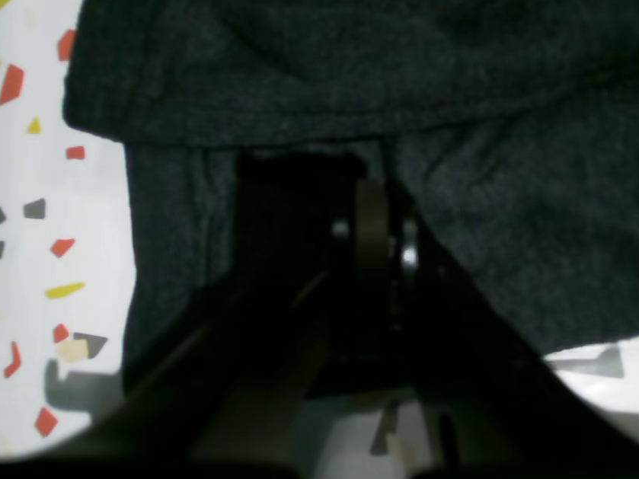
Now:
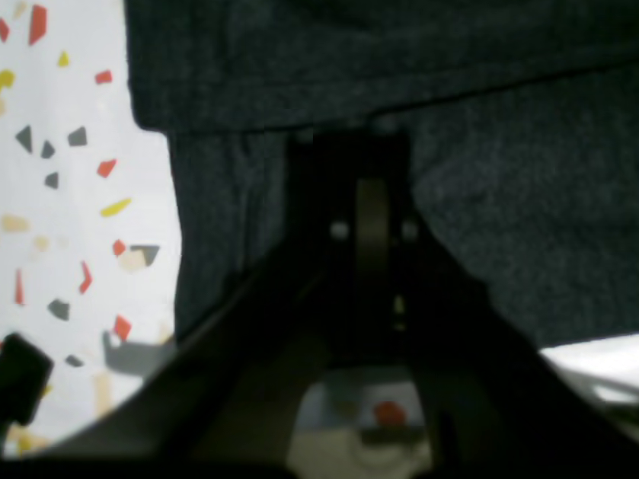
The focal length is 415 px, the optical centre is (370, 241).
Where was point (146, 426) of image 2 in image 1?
on the gripper
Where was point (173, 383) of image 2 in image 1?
on the gripper
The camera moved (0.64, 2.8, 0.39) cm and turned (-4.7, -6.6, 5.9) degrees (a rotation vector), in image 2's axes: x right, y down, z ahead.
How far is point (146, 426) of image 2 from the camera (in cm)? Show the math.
Same point in image 1: it moves with the camera, so can't triangulate
Estimated depth: about 5.2 cm
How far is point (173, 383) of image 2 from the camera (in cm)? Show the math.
Same point in image 1: it moves with the camera, so can't triangulate
Estimated depth: about 5.9 cm
